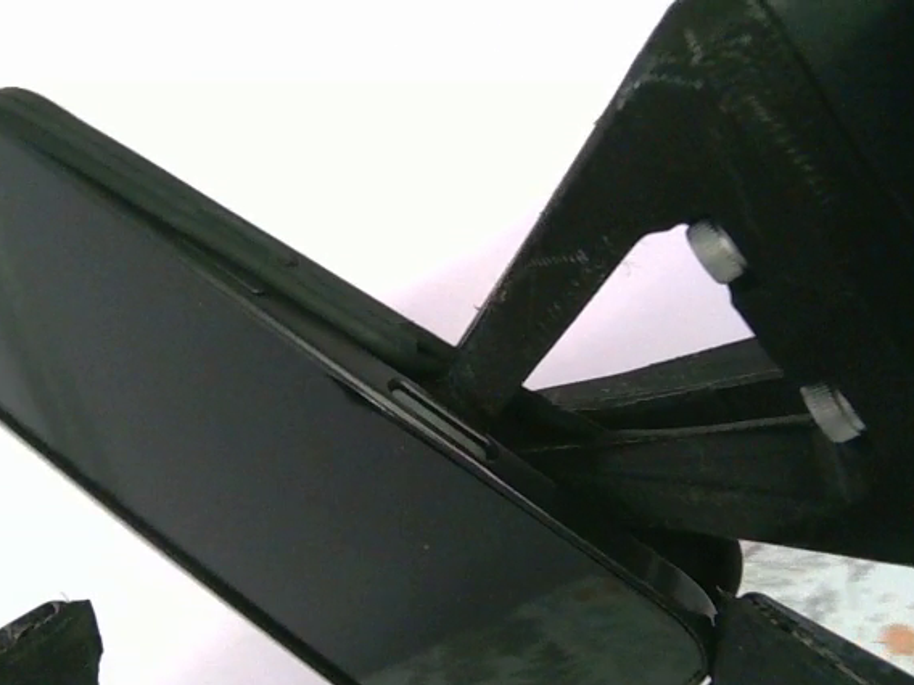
Query: Please say whether the black phone @ [150, 349] lies to the right of the robot's hand. (yes/no)
Result: No.
Query: Tell me how much farther the gripper must advance to line up with the black phone @ [150, 349].
Result: Approximately 0.036 m.
Query: In the gripper frame, how far must I translate up or down so I'm aligned with the black phone @ [150, 349]?
Result: Up 0.027 m.
